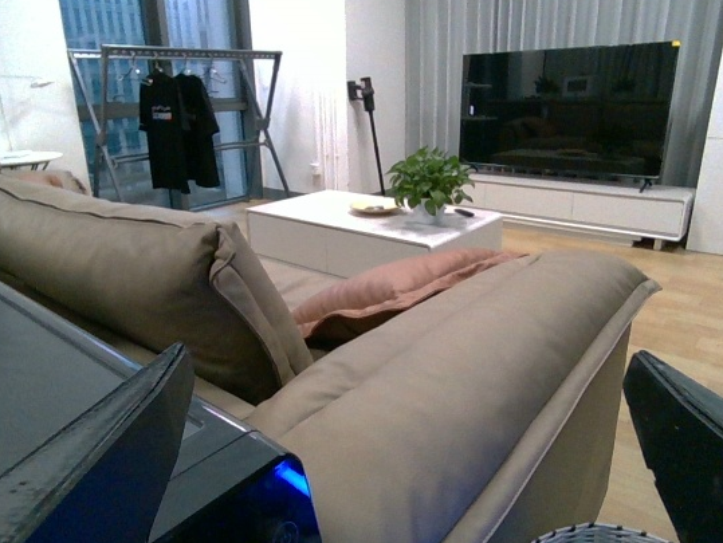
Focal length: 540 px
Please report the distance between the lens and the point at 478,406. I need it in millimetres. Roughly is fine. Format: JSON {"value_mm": 600}
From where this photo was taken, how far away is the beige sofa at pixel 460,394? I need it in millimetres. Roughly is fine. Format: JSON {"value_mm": 604}
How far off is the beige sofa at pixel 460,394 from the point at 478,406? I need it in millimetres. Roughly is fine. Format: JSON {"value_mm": 23}
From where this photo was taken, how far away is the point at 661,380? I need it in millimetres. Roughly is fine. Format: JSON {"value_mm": 91}
